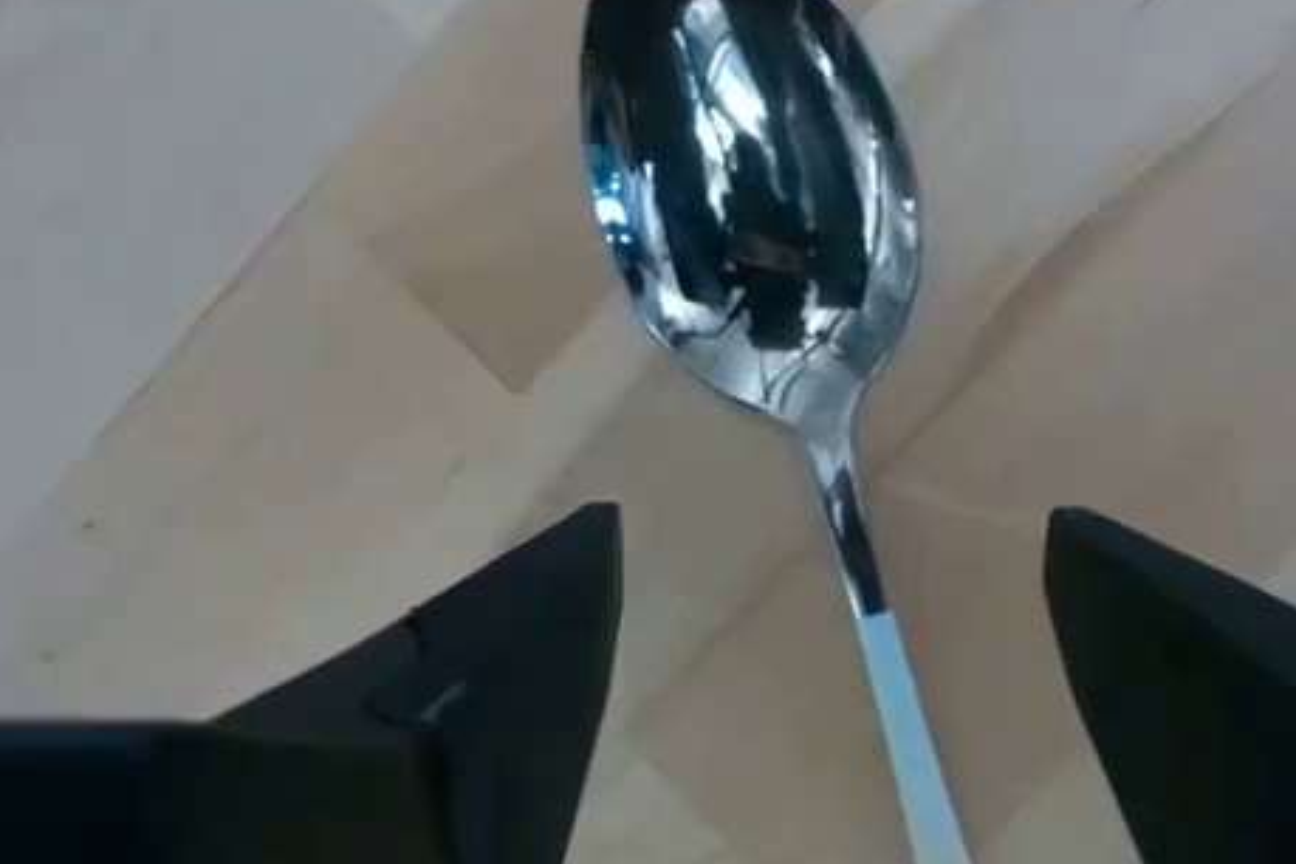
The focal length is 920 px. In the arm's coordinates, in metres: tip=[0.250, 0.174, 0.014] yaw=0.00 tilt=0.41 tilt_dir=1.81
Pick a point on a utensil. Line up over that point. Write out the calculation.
Utensil: pixel (752, 156)
Spot straight below the gripper: (809, 530)
Gap right in the image: about -0.007 m
Gap up in the image: about 0.049 m
Image right, in the arm's axes = (cos(yaw), sin(yaw)) = (cos(0.00), sin(0.00)) = (1.000, 0.000)
Image up, in the arm's axes = (-sin(yaw), cos(yaw)) = (0.000, 1.000)
Move = gap right * image right + gap up * image up = -0.007 * (1.000, 0.000) + 0.049 * (0.000, 1.000) = (-0.007, 0.049) m
Target = tip + move = (0.250, 0.174) + (-0.007, 0.049) = (0.243, 0.223) m
Length of the move = sqrt((-0.007)^2 + 0.049^2) = 0.049 m
Lined up before the move (within 0.02 m)? 0.049 >= 0.02, so no
